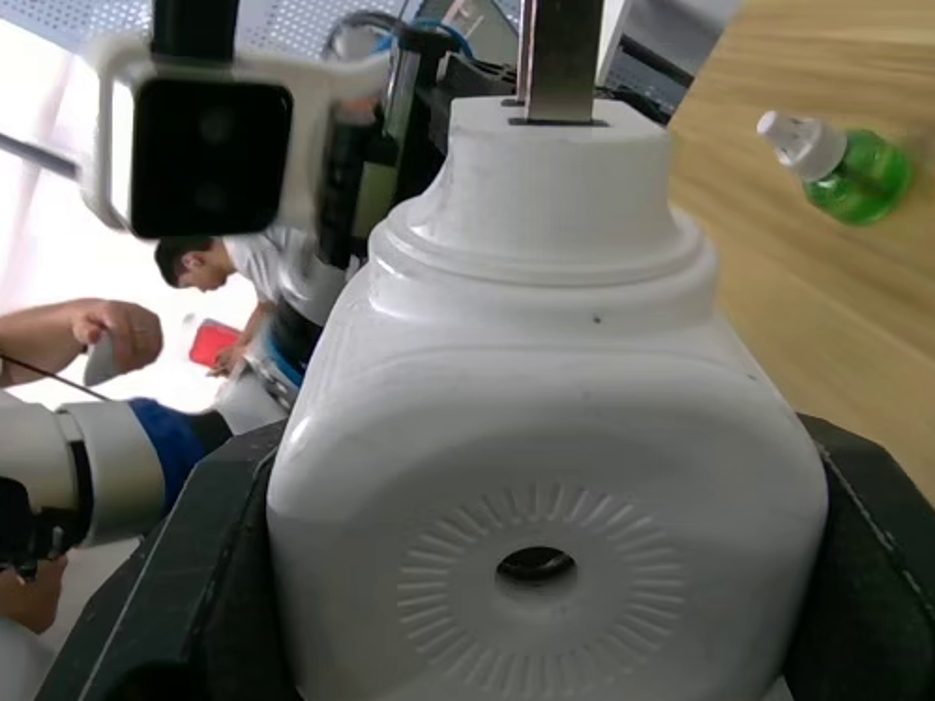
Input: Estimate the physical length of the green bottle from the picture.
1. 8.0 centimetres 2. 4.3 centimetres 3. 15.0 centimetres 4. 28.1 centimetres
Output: 1.
